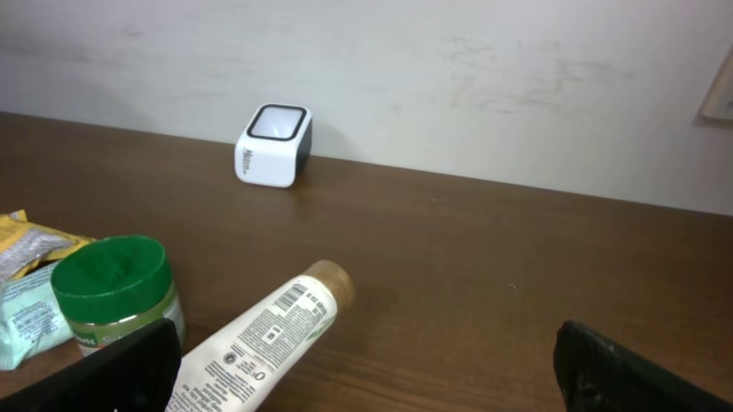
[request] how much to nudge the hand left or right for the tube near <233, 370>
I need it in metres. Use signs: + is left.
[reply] 0.084
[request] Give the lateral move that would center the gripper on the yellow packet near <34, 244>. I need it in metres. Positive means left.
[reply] 0.317
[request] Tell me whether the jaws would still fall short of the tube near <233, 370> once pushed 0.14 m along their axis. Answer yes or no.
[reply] No.
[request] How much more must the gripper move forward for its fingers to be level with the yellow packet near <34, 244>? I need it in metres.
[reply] 0.232
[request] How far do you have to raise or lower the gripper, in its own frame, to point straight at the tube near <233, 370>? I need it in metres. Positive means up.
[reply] -0.124
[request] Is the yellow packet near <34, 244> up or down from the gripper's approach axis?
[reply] down
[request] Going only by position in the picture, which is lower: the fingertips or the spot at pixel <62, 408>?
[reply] The spot at pixel <62, 408>.
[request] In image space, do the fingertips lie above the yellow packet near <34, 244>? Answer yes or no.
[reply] No.
